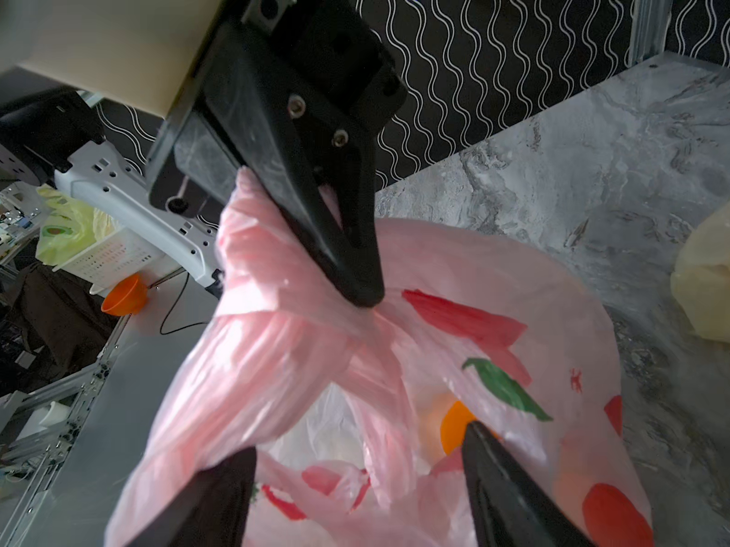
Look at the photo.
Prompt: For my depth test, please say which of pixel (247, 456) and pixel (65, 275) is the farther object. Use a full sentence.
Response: Checking pixel (247, 456) against pixel (65, 275), the farther from the camera turns out to be pixel (65, 275).

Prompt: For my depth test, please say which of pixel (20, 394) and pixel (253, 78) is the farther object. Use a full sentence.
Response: Checking pixel (20, 394) against pixel (253, 78), the farther from the camera turns out to be pixel (20, 394).

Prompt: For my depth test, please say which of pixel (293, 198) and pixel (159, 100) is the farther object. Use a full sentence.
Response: Checking pixel (293, 198) against pixel (159, 100), the farther from the camera turns out to be pixel (159, 100).

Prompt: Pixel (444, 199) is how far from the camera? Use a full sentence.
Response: The estimated depth of pixel (444, 199) from the camera is 54.3 cm.

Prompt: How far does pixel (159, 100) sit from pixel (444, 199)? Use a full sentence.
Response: A string stretched from pixel (444, 199) to pixel (159, 100) would measure 49.0 cm.

